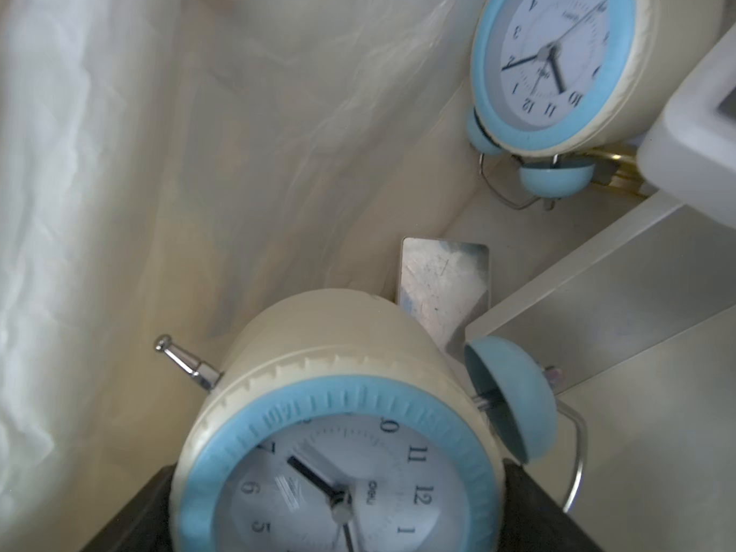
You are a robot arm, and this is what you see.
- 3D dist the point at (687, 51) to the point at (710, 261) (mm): 82
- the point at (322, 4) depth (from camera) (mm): 109
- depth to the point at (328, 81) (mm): 136
